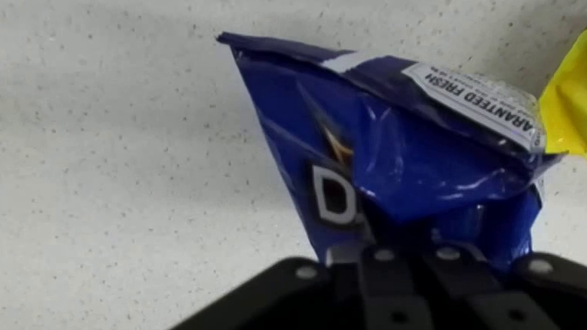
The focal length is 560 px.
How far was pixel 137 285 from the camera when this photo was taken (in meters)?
0.390

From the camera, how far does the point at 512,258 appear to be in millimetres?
144

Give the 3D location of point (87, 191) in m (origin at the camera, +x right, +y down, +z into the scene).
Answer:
(-0.127, 0.016, 0.344)

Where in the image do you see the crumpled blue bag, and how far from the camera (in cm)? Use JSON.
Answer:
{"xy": [416, 146], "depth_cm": 14.2}

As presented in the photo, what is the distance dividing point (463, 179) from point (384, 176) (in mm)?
19

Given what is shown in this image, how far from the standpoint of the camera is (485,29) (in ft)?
0.922

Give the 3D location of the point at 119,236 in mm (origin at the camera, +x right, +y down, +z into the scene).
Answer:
(-114, 47, 364)

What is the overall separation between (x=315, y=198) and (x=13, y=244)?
0.288 meters

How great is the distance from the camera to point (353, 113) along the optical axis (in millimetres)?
146

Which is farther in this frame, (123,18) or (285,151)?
(123,18)

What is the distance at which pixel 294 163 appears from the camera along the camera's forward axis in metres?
0.161

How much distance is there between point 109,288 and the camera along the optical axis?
0.390 meters

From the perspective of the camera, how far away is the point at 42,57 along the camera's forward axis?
29.5 cm

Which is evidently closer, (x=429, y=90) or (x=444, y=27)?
(x=429, y=90)

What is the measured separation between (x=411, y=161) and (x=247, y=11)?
0.542 ft

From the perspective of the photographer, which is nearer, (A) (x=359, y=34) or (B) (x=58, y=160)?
(A) (x=359, y=34)

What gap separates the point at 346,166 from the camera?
5.93 inches
